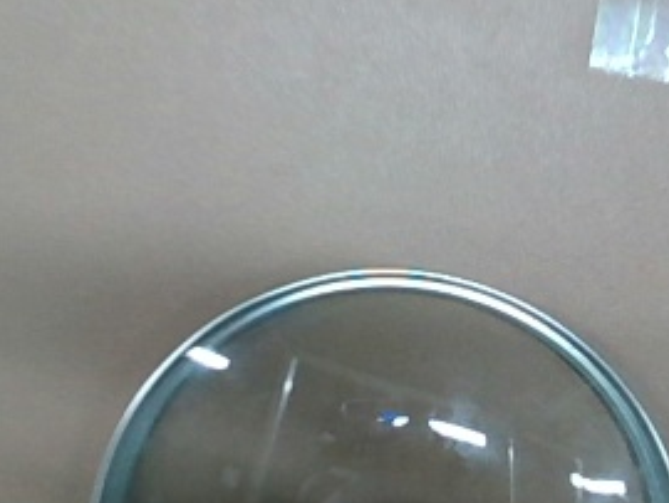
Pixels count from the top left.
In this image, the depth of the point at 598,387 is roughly 27.4 cm.
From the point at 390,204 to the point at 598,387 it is 7.9 cm.
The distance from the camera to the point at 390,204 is 27.4 cm.
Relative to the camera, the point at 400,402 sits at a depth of 27.8 cm.
